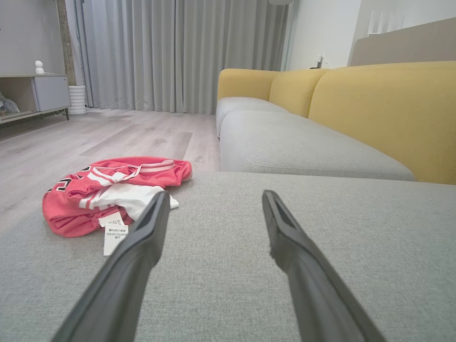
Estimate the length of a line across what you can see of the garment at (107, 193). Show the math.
True size ≈ 22.0 cm
Edge pixels: (42, 210), (191, 173)
Apparent size = √((191 − 42)² + (210 − 173)²) = 154 px
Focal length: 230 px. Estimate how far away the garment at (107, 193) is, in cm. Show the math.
Depth = focal length × true size / apparent size = 230 × 22.0 / 154 = 32.9 cm
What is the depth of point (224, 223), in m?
0.306
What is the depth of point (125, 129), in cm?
241.5
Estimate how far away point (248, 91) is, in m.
2.778
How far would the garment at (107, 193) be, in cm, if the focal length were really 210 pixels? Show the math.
Depth = focal length × true size / apparent size = 210 × 22.0 / 154 = 30.0 cm
